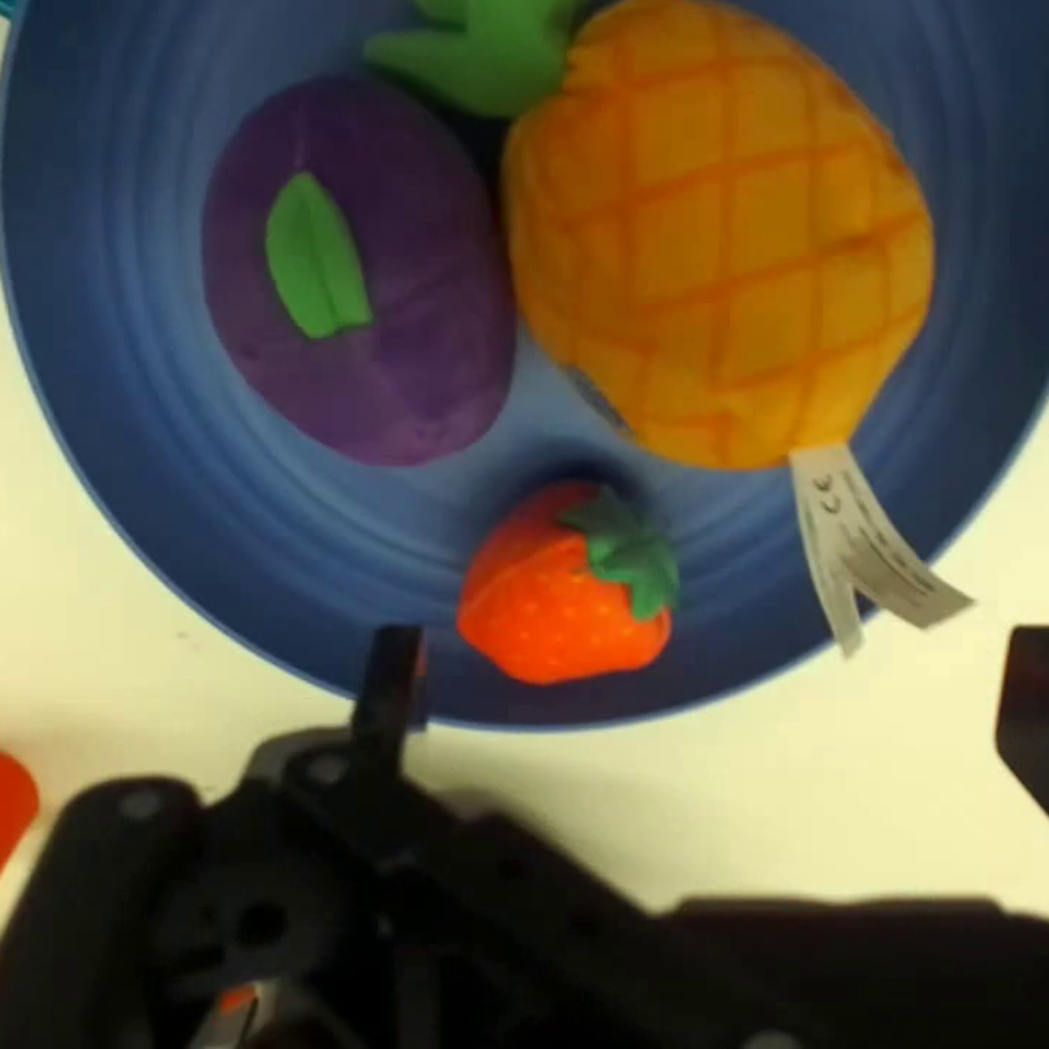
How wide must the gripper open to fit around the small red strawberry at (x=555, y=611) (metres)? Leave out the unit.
0.052

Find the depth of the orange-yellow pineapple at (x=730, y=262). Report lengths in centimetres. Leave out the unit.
19.6

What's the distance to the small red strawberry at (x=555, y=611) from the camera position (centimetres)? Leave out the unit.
26.0

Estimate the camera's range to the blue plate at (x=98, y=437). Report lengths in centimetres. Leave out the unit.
27.2

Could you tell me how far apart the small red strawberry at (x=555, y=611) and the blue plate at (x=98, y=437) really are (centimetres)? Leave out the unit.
12.4

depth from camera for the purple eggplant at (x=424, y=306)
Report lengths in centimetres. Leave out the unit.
21.8

